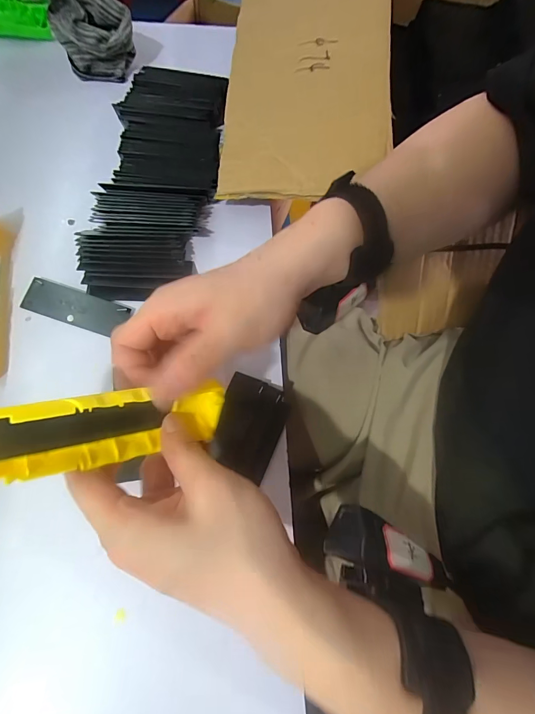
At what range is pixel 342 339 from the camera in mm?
350

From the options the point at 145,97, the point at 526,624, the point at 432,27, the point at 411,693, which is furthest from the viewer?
the point at 432,27

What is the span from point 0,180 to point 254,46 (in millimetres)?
291

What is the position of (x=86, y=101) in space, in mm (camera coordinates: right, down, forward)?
(-200, -281, 375)

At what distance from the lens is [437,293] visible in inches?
14.20

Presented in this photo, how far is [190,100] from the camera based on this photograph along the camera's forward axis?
1.169 ft

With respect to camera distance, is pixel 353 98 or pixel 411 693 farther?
pixel 353 98

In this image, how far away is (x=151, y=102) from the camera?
353 mm

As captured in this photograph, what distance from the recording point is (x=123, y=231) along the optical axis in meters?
0.31

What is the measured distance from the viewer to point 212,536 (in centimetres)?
16.1

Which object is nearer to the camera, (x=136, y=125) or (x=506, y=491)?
(x=506, y=491)

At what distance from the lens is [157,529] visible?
0.534 feet

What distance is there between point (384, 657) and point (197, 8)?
1.02 metres

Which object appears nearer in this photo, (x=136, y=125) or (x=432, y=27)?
(x=136, y=125)

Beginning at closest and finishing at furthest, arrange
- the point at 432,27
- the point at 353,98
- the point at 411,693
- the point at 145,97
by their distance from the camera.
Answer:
the point at 411,693
the point at 353,98
the point at 145,97
the point at 432,27

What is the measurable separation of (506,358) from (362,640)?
184mm

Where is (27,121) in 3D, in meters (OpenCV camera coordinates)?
(-0.254, -0.249, 0.357)

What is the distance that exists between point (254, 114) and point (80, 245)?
202 millimetres

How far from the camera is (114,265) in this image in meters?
0.31

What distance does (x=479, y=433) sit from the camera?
0.25 metres

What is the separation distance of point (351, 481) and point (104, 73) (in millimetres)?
514

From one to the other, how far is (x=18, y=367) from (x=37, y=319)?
4.3 cm

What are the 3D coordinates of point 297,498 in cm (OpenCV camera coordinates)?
(2.8, 14.3, 37.0)
